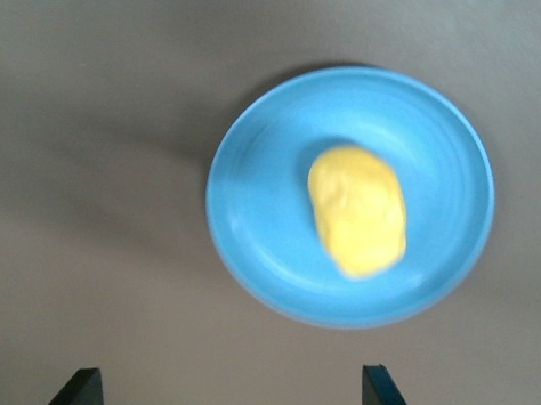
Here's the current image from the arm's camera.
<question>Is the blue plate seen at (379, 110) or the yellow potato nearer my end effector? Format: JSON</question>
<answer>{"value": "yellow potato"}</answer>
